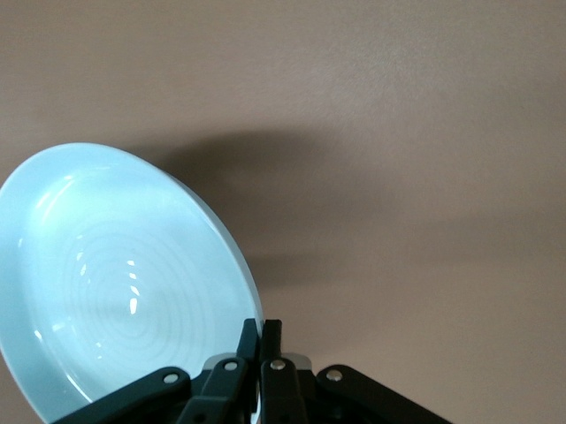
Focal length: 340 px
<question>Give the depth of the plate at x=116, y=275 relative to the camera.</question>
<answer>roughly 18.6 centimetres</answer>
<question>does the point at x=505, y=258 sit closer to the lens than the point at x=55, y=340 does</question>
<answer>nope</answer>
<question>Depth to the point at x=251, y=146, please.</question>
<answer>roughly 24.4 centimetres</answer>
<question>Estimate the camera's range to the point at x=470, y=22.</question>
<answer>roughly 21.9 centimetres</answer>
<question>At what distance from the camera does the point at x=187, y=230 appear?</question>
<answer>roughly 17.3 centimetres</answer>
